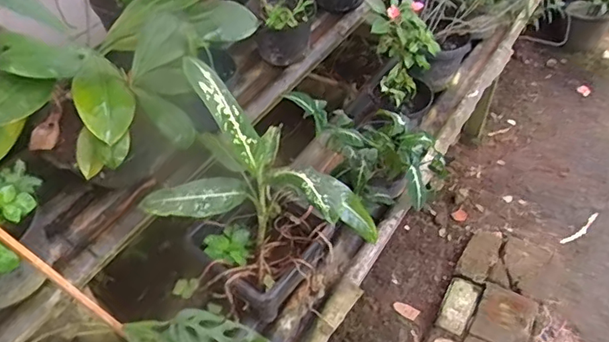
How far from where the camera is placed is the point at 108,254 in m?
0.96

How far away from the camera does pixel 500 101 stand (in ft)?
7.75

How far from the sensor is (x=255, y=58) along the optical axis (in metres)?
1.31

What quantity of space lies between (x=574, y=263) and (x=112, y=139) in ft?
5.21

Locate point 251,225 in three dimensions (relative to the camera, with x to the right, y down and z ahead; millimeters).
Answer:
(-117, 124, 1170)

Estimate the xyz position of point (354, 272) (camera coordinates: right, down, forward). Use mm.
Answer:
(121, 245, 1241)

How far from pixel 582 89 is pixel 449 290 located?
4.543 feet

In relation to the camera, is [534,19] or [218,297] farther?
[534,19]

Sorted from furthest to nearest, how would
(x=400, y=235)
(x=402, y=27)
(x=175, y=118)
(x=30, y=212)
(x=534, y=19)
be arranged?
(x=400, y=235)
(x=534, y=19)
(x=402, y=27)
(x=175, y=118)
(x=30, y=212)

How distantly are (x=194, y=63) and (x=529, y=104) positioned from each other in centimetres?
196.0

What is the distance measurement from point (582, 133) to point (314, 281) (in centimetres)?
173.1

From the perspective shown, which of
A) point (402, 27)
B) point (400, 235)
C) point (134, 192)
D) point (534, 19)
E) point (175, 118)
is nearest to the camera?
point (175, 118)

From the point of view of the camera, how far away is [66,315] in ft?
3.13

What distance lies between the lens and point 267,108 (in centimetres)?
120.5

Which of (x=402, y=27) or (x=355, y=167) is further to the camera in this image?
(x=402, y=27)

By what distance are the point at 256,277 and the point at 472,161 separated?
1.36 meters

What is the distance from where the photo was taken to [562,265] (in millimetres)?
1742

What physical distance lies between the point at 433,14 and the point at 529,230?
0.86 metres

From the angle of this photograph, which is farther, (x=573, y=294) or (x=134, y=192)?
(x=573, y=294)

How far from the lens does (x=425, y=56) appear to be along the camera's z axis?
1.41 meters

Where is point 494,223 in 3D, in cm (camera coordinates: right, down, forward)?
(70.9, 19.7, 188.5)

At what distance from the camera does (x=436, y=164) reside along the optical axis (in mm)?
1217

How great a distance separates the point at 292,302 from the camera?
1.16 m
